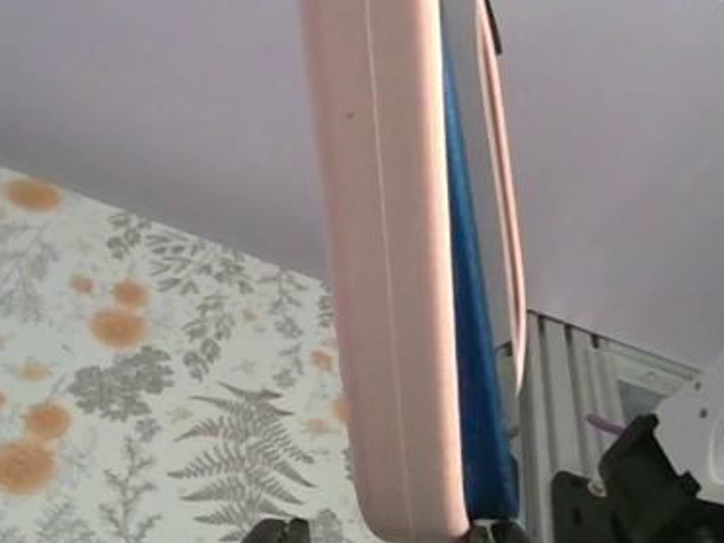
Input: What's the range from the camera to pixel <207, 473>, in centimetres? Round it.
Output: Around 57 centimetres
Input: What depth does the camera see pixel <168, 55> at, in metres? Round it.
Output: Around 0.74 metres
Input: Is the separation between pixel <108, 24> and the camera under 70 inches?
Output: Yes
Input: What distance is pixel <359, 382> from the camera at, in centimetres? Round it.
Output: Around 8 centimetres
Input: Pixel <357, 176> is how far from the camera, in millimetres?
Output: Around 75 millimetres
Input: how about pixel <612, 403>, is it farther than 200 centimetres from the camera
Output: No
